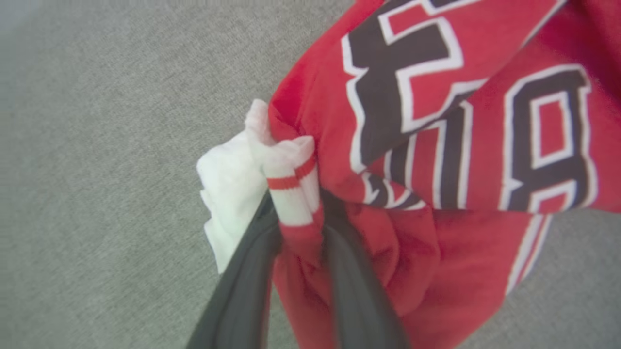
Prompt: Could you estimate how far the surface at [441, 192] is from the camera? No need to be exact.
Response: About 8 centimetres

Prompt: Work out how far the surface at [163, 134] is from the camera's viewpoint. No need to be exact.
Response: About 12 centimetres

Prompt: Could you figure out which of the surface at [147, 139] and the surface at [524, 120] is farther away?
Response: The surface at [147, 139]

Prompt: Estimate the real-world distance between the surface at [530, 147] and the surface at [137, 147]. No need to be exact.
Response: About 17 centimetres

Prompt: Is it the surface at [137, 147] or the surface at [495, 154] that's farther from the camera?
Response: The surface at [137, 147]

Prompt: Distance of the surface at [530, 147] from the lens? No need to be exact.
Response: About 7 centimetres

